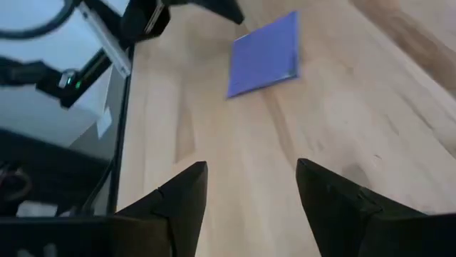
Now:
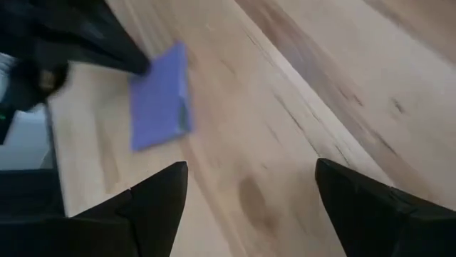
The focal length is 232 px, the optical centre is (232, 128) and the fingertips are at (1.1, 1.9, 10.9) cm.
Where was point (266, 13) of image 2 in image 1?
[399, 26]
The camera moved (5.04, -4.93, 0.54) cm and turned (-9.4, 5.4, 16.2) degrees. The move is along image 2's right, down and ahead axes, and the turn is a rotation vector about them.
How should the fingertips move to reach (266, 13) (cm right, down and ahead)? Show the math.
Same point in image 1: (399, 26)
Lens distortion: small
Without the rotation = (399, 26) rotated by (9.4, -5.4, -16.2) degrees = (342, -59)
Shift in x = 342 - 266 = 76 px
Pixels from centre = 342 - 232 = 110 px
Depth = (focal length * move right - pixels from centre * move ahead) / shift = (232 * 5.04 - 110 * 0.54) / 76 = (1169.28 - 59.4) / 76 = 1109.88 / 76 = 14.6 cm
Right of the camera = (x - centre x) * depth / focal length = (266 - 232) * 14.6 / 232 = 2.1 cm
Down from the camera = (y - centre y) * depth / focal length = (13 - 128) * 14.6 / 232 = -7.2 cm
From the fingertips = (right, down, depth) - fingertips = (2.1, -7.2, 14.6) - (1.1, 1.9, 10.9) = (1.0, -9.1, 3.7) cm
Is that point where the fingertips would close? no
